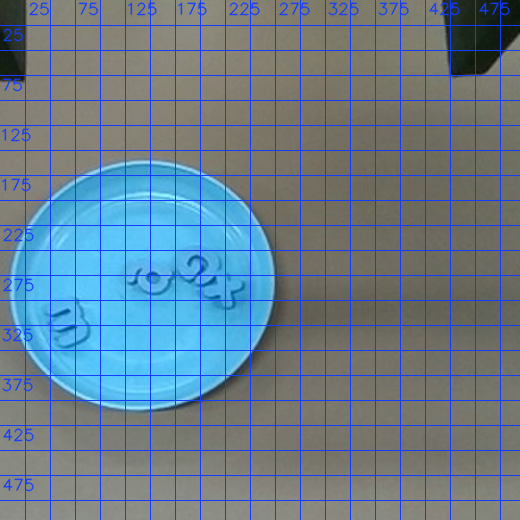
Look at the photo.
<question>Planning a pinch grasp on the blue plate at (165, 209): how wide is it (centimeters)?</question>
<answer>Around 19.8 centimeters</answer>
